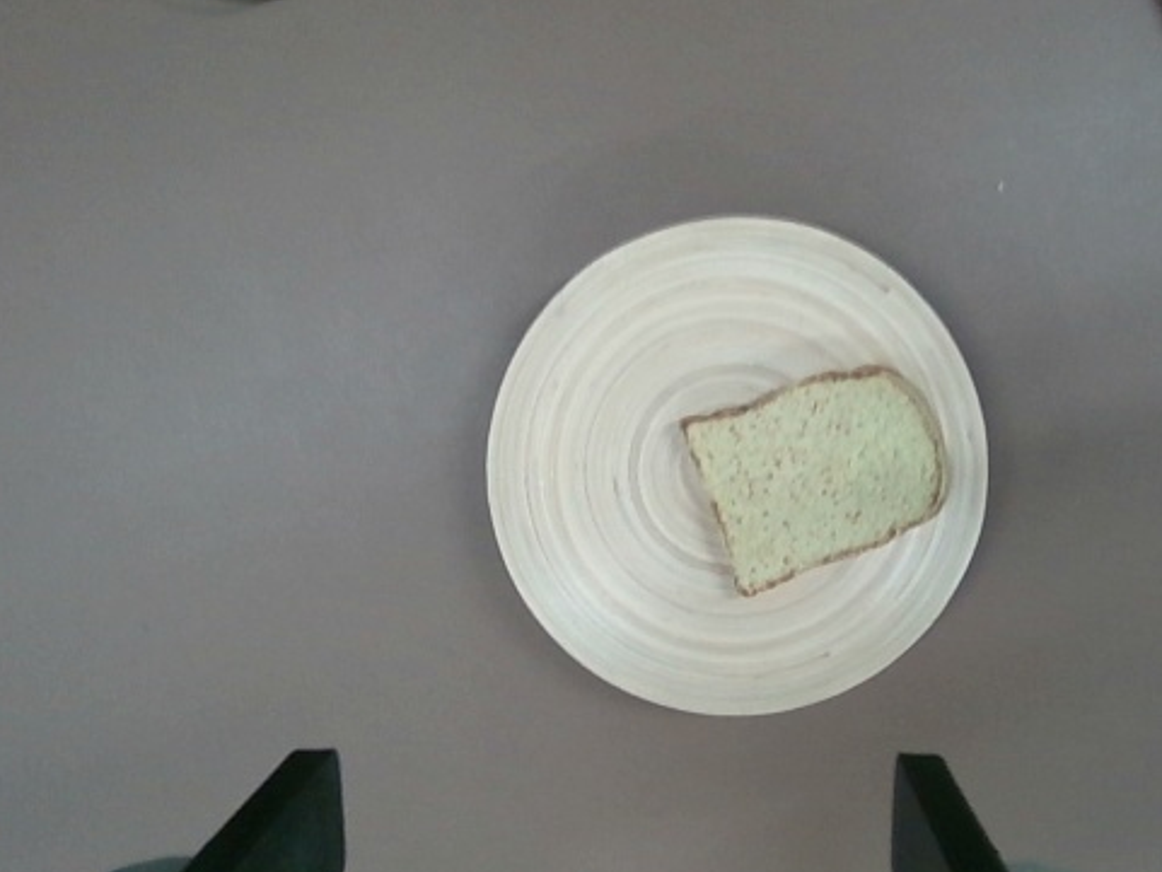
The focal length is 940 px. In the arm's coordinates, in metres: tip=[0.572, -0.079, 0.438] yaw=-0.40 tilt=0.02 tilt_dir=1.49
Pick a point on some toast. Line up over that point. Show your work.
Toast: pixel (820, 477)
Spot straight below the gripper: (666, 504)
Gap right in the image ≈ 0.094 m
Gap up in the image ≈ 0.018 m
Image right, in the arm's axes = (cos(yaw), sin(yaw)) = (cos(-0.40), sin(-0.40)) = (0.921, -0.389)
Image up, in the arm's axes = (-sin(yaw), cos(yaw)) = (0.389, 0.921)
Move = gap right · image right + gap up · image up = 0.094 · (0.921, -0.389) + 0.018 · (0.389, 0.921) = (0.094, -0.020) m
Goal = tip + move = (0.572, -0.079) + (0.094, -0.020) = (0.666, -0.099) m
Length of the move = √(0.094² + (-0.020)²) = 0.096 m
Lined up already (within 0.02 m)? 0.096 ≥ 0.02, so no
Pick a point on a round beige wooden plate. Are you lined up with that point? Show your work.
Round beige wooden plate: pixel (624, 520)
Spot straight below the gripper: (666, 504)
Gap right in the image ≈ -0.027 m
Gap up in the image ≈ -0.009 m
Image right, in the arm's axes = (cos(yaw), sin(yaw)) = (cos(-0.40), sin(-0.40)) = (0.921, -0.389)
Image up, in the arm's axes = (-sin(yaw), cos(yaw)) = (0.389, 0.921)
Move = gap right · image right + gap up · image up = -0.027 · (0.921, -0.389) + (-0.009) · (0.389, 0.921) = (-0.028, 0.002) m
Goal = tip + move = (0.572, -0.079) + (-0.028, 0.002) = (0.544, -0.077) m
Length of the move = √((-0.028)² + 0.002²) = 0.028 m
Lined up (within 0.02 m)? 0.028 ≥ 0.02, so no
